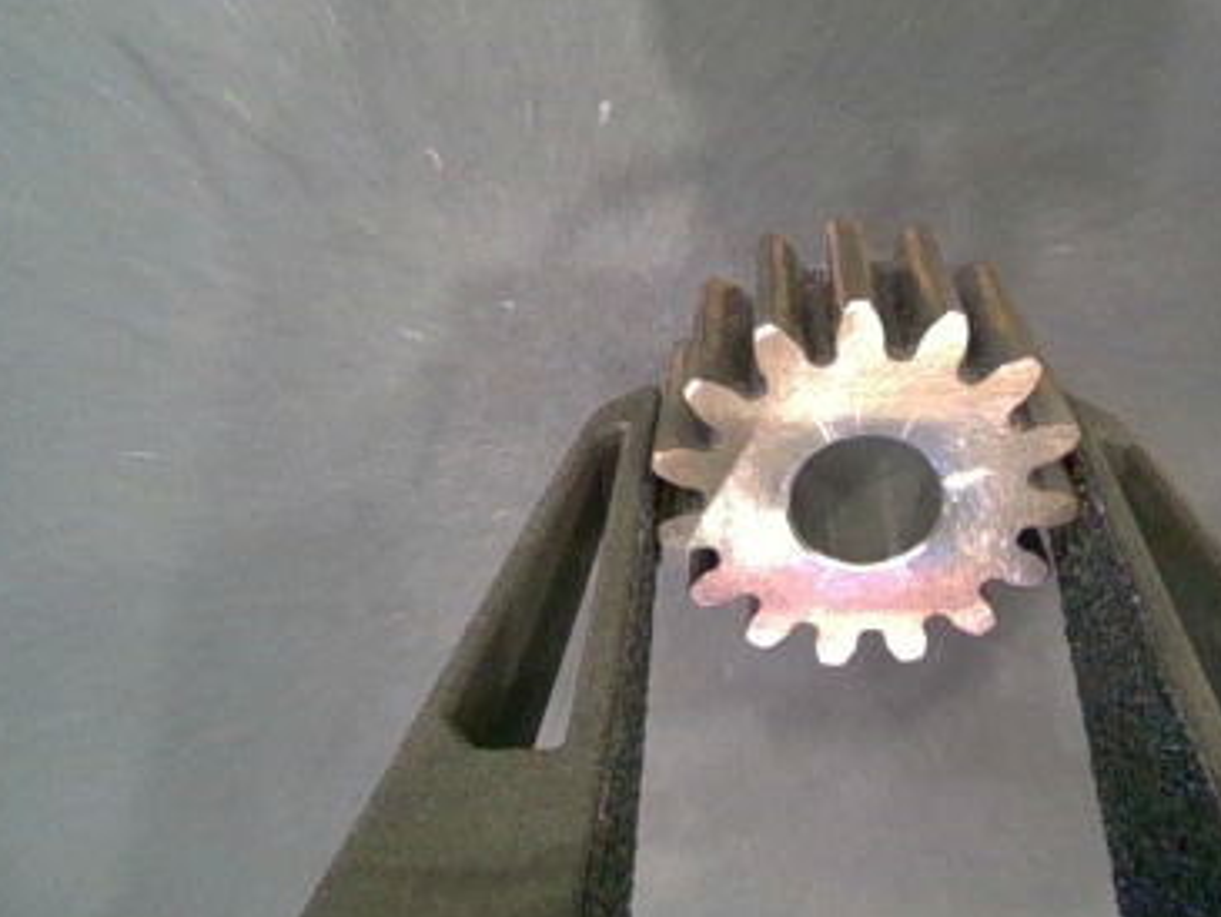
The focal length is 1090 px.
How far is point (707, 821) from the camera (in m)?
0.21
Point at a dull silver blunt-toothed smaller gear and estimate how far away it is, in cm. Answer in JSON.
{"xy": [844, 376], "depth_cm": 10.0}
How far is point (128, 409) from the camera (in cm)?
16.4
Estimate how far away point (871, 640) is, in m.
0.19
